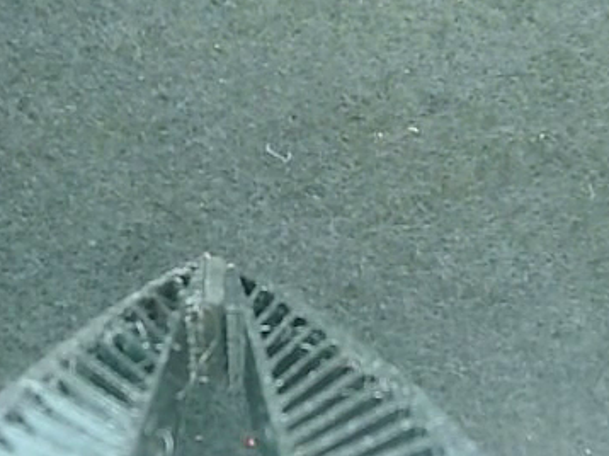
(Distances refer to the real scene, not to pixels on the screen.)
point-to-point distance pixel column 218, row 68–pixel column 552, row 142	6.5 centimeters
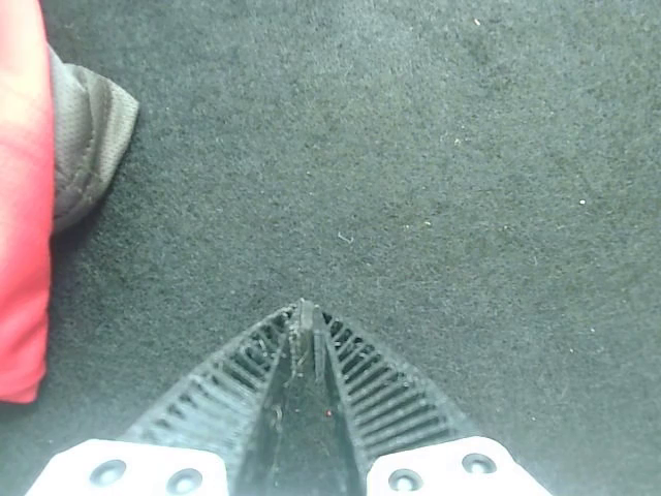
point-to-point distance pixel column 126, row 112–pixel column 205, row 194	3.7 centimeters
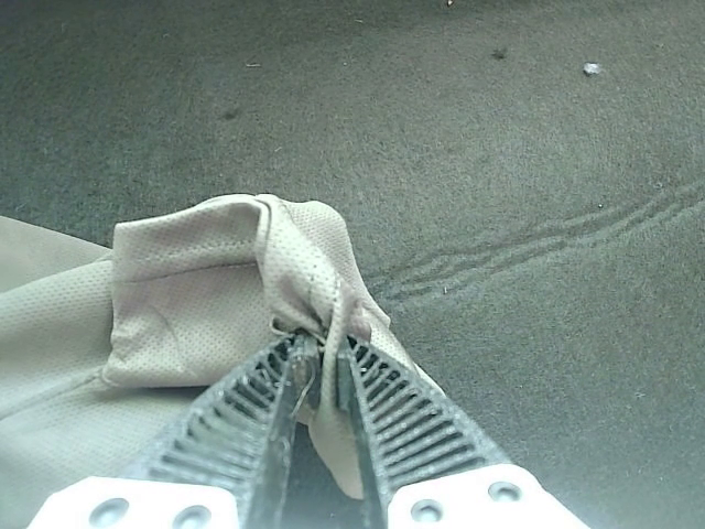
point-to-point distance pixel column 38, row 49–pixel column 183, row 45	7.2 centimeters
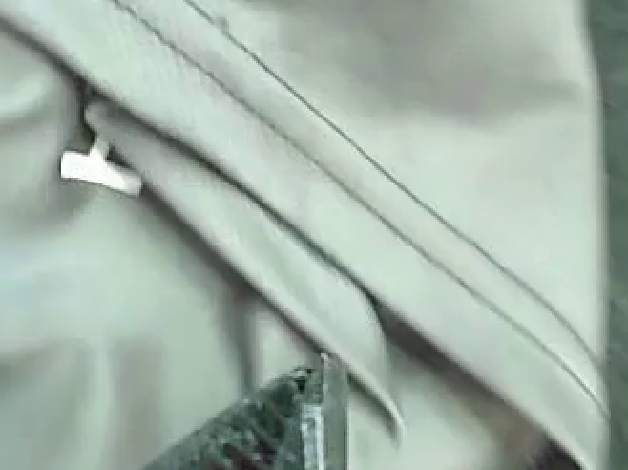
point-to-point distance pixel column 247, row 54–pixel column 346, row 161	2.6 centimeters
